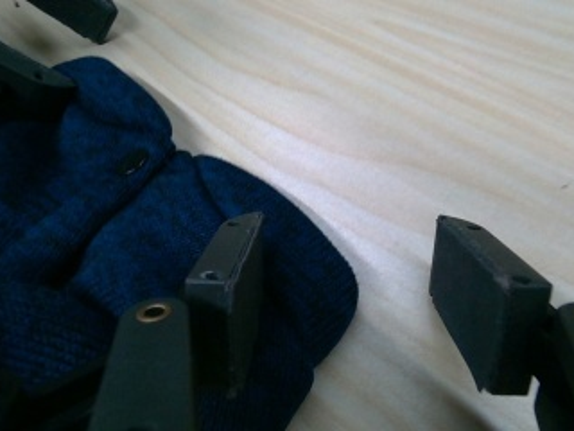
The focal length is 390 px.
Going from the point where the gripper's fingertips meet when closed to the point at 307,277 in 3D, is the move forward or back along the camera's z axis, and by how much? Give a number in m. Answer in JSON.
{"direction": "back", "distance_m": 0.018}

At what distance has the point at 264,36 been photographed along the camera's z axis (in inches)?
7.03

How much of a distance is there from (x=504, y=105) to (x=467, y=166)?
0.03 m

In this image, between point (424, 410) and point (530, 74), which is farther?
point (530, 74)

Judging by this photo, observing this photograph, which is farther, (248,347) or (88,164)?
(88,164)

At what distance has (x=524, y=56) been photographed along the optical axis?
5.67 inches

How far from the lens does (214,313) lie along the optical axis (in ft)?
0.22

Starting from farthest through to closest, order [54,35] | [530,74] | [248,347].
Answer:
[54,35]
[530,74]
[248,347]

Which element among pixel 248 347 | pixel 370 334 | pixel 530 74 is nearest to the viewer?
pixel 248 347

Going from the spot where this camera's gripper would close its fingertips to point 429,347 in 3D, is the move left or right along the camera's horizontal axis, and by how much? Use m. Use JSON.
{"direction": "right", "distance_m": 0.024}

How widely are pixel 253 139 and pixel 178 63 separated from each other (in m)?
0.06

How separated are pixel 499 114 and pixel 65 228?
14.1cm

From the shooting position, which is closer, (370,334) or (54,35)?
(370,334)

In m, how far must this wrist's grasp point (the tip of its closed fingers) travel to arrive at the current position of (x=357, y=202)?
0.02

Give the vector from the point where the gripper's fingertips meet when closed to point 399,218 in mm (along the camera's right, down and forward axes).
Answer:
(21, -6, 12)

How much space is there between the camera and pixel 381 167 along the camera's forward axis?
0.13 metres

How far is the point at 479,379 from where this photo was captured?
0.233 feet

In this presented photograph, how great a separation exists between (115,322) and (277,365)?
0.112ft

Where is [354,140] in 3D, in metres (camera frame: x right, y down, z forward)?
(0.025, -0.027, 0.141)

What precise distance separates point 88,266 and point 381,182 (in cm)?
9.0

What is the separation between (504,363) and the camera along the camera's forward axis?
0.217 ft

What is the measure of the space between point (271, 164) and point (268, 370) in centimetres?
8.0

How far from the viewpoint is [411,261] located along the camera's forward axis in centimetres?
11.6

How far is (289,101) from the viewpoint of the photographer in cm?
15.7

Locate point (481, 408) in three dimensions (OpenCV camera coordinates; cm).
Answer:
(4.9, 4.9, 9.5)

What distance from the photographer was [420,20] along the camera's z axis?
165 millimetres

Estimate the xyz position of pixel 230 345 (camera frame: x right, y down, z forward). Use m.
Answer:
(-0.010, 0.022, 0.067)
